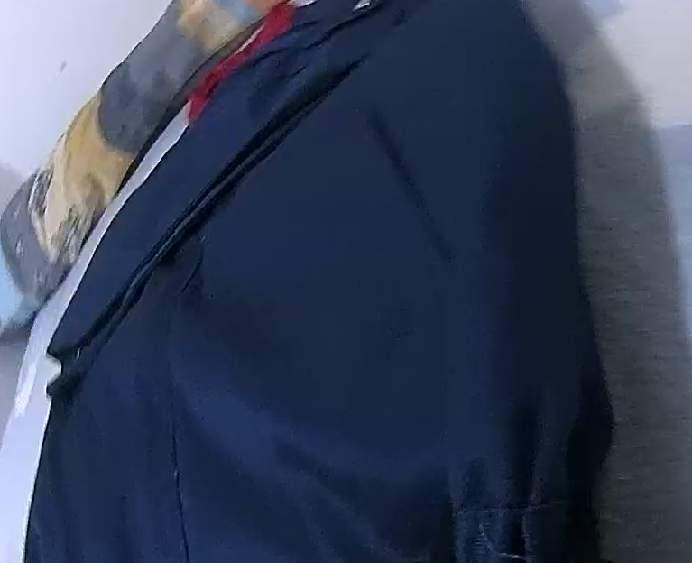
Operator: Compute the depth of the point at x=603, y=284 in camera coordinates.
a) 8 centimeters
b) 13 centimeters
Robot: b) 13 centimeters
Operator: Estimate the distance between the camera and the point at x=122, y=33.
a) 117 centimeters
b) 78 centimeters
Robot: a) 117 centimeters
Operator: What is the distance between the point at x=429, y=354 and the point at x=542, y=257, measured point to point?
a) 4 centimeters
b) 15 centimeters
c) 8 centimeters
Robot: a) 4 centimeters
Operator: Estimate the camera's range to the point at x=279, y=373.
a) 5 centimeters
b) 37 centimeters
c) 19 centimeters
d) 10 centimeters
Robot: c) 19 centimeters
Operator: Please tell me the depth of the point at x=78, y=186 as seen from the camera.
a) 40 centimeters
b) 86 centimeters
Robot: b) 86 centimeters
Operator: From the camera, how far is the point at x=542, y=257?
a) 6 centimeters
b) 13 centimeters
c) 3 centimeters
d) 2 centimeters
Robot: b) 13 centimeters
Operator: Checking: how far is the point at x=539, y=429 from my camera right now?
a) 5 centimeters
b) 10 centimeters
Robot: b) 10 centimeters
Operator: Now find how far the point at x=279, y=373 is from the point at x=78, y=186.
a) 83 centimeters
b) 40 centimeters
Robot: a) 83 centimeters
